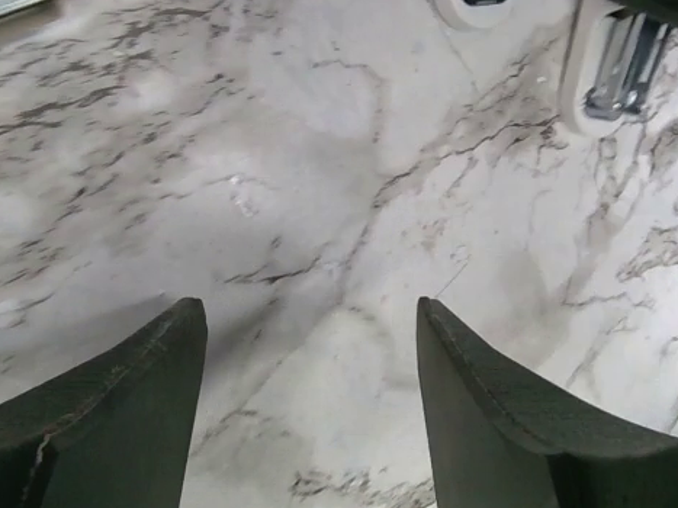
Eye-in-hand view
camera to the spot at pixel x=283, y=462 distance pls
Reply in plain English. About 18.7 centimeters.
Which one is closer up, the spot at pixel x=613, y=308 or the spot at pixel x=150, y=54? Reply in plain English. It looks like the spot at pixel x=150, y=54 is nearer.
Given 30 centimeters, is the spot at pixel x=405, y=84 nearer the camera than that? (yes/no) yes
What is the true 3D distance from the spot at pixel x=613, y=308 to the spot at pixel x=283, y=462? Reply in plain English. They're about 15.0 centimeters apart.
What's the range from the camera to the spot at pixel x=452, y=174? Reply in plain English. Estimated at 19.4 centimeters.
How much distance lies between the spot at pixel x=257, y=395 and the spot at pixel x=263, y=401, point to point? Reply in plain English. Somewhere around 0.3 centimeters.
